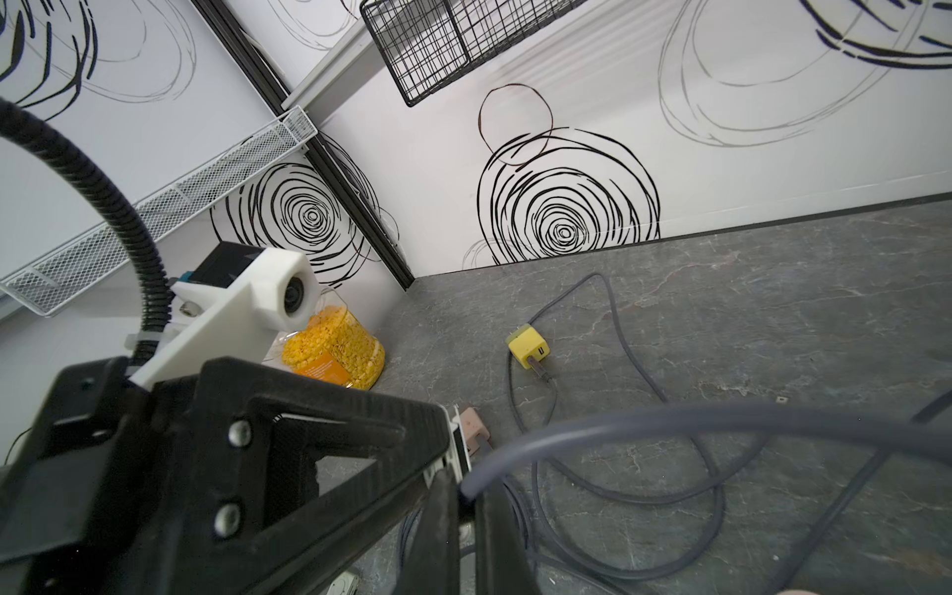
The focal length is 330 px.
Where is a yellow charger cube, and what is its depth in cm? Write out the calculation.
Position in the image: (527, 343)
Edge pixels: (515, 330), (539, 360)
Span in the image = sqrt((539 - 515)^2 + (360 - 330)^2) = 38 px
Physical span: about 4.8 cm
Distance from the camera = focal length * physical span / span in the image = 330 * 4.8 / 38 = 41.7 cm
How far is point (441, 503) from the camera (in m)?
0.078
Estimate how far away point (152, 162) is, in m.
0.522
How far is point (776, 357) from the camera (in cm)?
29.7
